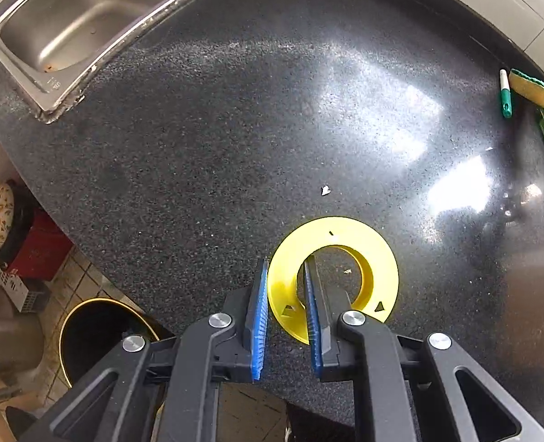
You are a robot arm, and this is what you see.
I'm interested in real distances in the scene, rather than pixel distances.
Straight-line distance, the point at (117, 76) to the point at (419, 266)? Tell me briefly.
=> About 32.1 cm apart.
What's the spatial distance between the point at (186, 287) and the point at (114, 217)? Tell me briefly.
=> I'd say 7.7 cm.
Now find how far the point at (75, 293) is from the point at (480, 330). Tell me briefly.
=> Straight line: 117.4 cm.
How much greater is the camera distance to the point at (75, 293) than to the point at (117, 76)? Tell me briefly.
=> Something like 64.6 cm.
